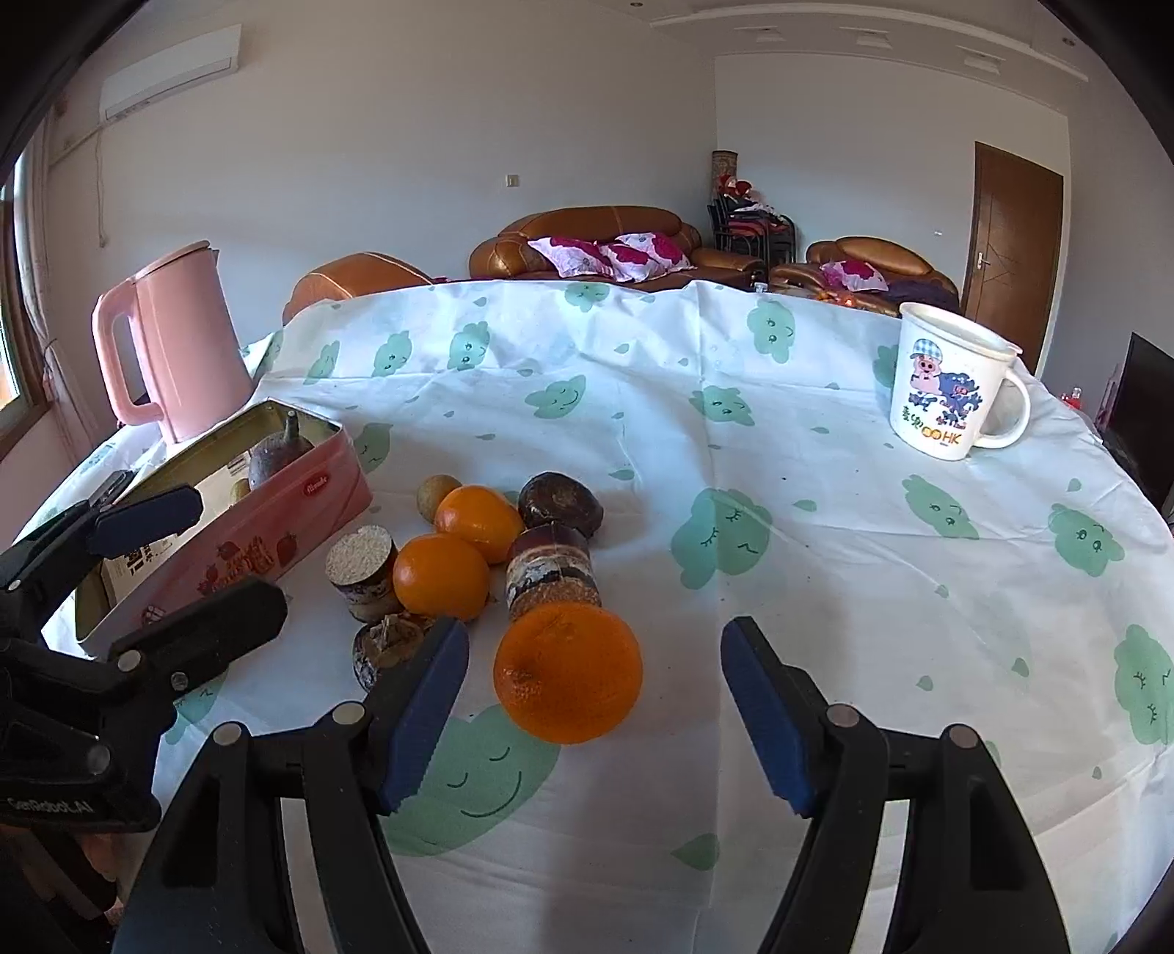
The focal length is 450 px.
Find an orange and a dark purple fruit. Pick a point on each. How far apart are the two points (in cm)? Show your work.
Orange: pixel (569, 671), depth ≈ 12.2 cm
Dark purple fruit: pixel (552, 498), depth ≈ 20.0 cm
Gap across the image ≈ 5.1 cm
Depth gap = 20.0 − 12.2 = 7.8 cm
Total distance = √(gap across the image² + depth gap²) = √(5.1² + 7.8²) = 9.3 cm
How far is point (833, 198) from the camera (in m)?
2.945
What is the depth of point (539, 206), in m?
2.598
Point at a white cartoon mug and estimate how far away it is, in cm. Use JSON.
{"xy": [952, 362], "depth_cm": 21.7}
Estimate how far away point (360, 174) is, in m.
1.723
